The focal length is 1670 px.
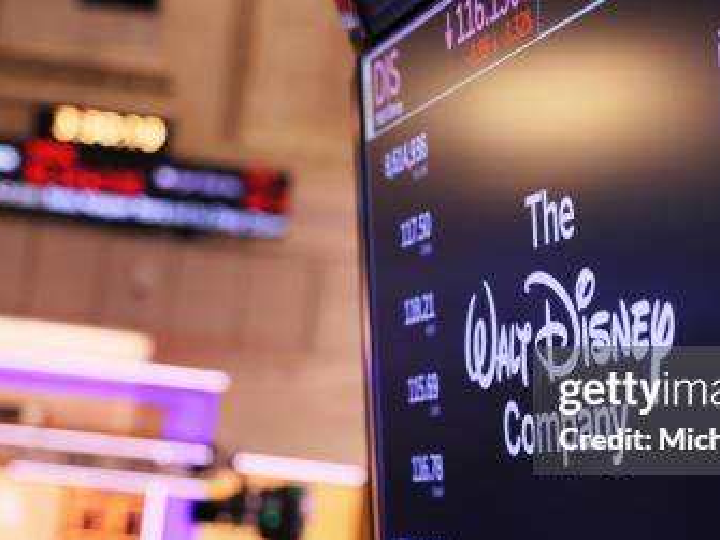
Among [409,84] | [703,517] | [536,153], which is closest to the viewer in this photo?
[703,517]

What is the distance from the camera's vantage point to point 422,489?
78.7 inches

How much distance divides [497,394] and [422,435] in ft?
0.78

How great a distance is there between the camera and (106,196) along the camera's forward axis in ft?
26.9

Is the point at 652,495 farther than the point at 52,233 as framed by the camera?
No

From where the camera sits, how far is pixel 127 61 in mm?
8509

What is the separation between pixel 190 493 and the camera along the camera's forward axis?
851 cm

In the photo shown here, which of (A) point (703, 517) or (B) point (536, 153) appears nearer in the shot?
(A) point (703, 517)

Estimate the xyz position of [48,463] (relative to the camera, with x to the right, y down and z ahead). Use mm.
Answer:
(-1601, 994, 8654)

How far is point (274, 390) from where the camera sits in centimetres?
880

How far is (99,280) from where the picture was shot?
8.30 meters

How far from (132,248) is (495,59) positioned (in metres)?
6.65

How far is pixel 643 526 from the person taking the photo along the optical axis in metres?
1.46

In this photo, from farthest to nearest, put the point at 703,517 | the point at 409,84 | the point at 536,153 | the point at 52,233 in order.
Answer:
the point at 52,233 > the point at 409,84 > the point at 536,153 > the point at 703,517

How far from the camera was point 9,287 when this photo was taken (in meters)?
8.19

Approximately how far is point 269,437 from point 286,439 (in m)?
0.09

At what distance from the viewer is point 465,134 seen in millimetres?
1875

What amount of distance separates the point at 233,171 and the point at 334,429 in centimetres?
153

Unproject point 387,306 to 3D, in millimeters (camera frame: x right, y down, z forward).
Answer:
(35, 46, 2119)

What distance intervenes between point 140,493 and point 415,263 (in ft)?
22.8

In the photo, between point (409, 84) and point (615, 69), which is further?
point (409, 84)

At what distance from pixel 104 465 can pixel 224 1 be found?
251cm

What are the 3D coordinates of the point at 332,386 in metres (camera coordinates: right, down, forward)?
(-0.15, 0.61, 8.82)
